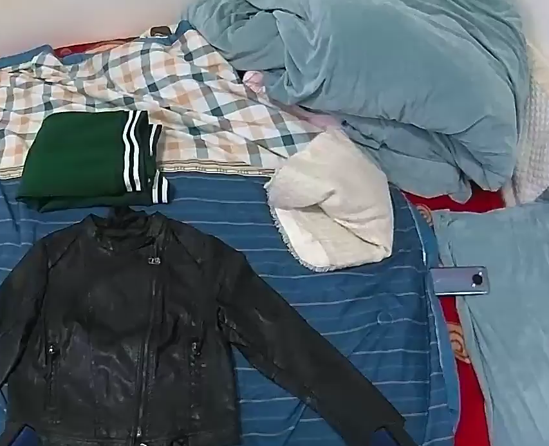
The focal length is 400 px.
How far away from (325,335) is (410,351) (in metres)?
0.183

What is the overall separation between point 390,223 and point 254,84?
19.87 inches

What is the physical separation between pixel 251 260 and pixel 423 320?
1.270 ft

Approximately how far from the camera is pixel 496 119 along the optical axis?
2.744 feet

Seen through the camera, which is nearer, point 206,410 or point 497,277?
point 206,410

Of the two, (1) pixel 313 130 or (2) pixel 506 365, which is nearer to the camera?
(2) pixel 506 365

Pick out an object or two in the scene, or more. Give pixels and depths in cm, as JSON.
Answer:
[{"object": "rumpled blue duvet", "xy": [388, 62], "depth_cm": 83.0}, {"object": "blue pillow", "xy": [530, 339], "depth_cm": 75.0}, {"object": "cream fleece", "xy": [336, 204], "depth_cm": 83.9}, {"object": "black leather jacket", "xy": [130, 345], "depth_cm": 62.9}, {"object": "phone", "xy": [462, 281], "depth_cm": 86.0}, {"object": "folded green garment", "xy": [92, 159], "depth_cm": 79.2}]

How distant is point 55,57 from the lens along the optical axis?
3.552 feet

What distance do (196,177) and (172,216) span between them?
0.410 ft

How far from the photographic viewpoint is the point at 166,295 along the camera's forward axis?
71.0cm

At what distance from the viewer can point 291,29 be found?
3.035 ft

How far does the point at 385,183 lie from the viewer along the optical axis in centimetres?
96.8

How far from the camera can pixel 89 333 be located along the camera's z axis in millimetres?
628

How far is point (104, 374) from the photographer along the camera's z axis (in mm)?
592

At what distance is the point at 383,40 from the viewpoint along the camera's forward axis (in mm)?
822

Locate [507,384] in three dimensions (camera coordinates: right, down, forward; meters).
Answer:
(0.525, 0.308, 0.708)

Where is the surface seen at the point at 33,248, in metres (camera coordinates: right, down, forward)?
(-0.485, 0.034, 0.704)
